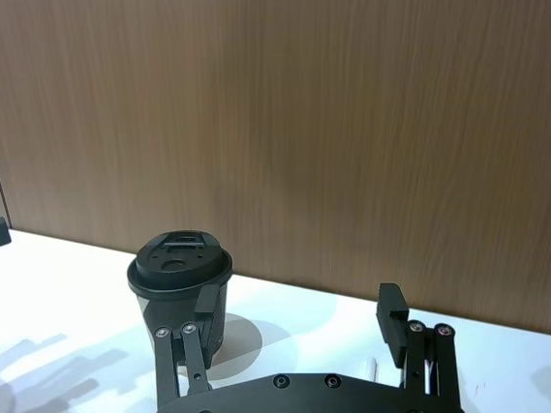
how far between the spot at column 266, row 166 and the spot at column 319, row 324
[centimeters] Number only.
18.2
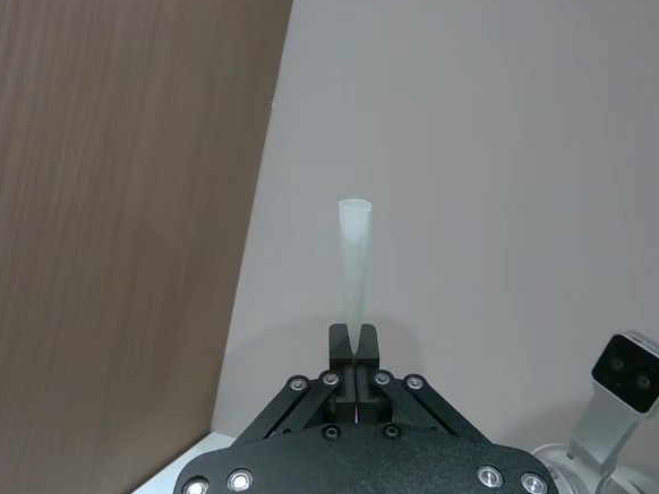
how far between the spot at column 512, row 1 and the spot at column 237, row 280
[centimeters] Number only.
59.9
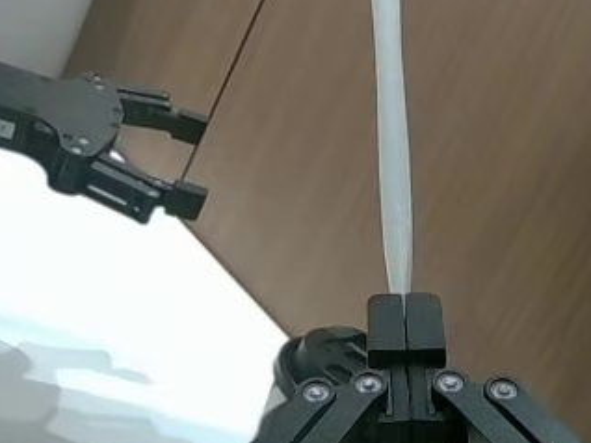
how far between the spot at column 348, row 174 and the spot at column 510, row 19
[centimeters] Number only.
19.2
